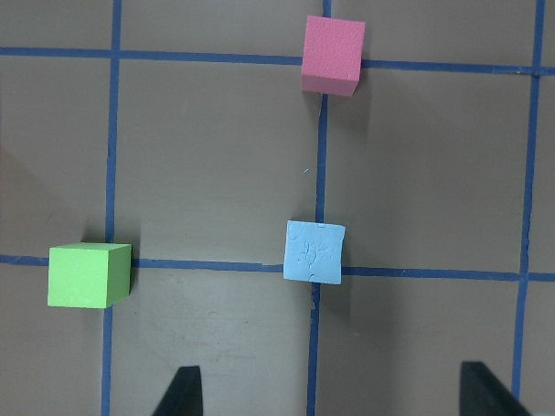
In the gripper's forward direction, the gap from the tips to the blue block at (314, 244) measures 271 mm.
